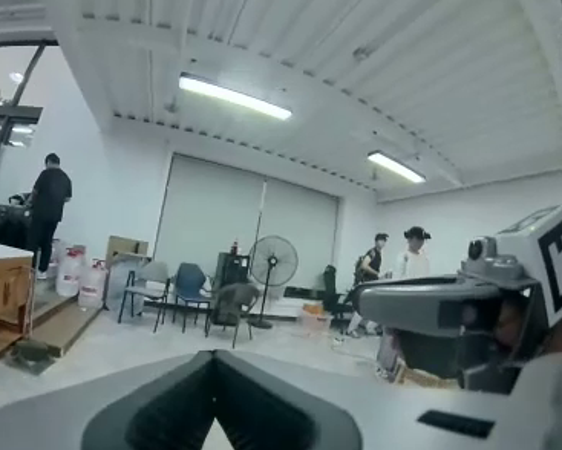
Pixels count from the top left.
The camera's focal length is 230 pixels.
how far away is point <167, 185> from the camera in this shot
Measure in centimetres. 332.6 centimetres.
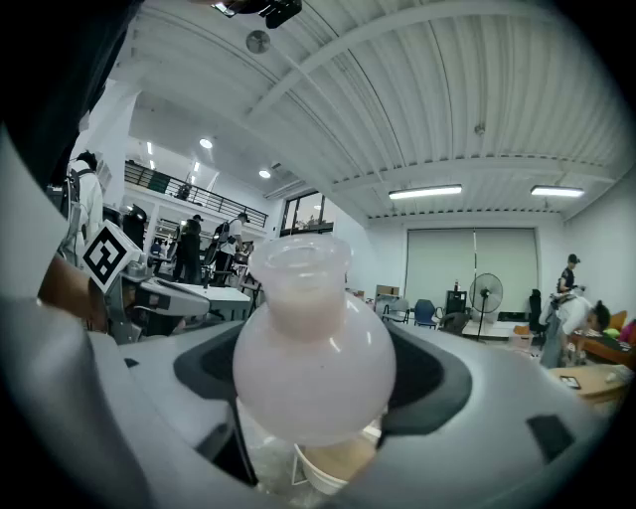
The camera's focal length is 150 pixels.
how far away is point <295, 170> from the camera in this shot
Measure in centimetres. 224.7 centimetres.
